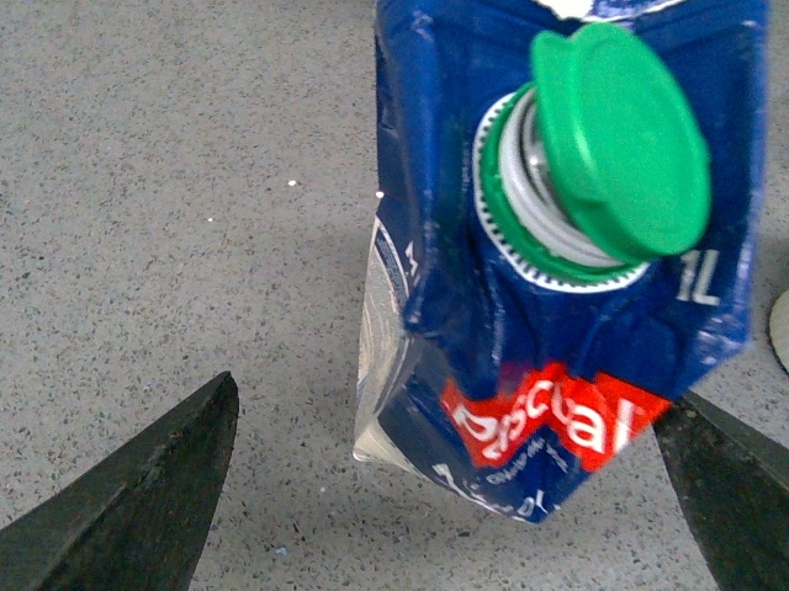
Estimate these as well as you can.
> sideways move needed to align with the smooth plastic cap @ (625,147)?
Close to 17 millimeters right.
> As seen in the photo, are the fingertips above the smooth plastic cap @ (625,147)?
No.
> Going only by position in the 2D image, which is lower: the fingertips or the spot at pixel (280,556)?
In the 2D image, the spot at pixel (280,556) appears lower than the fingertips.
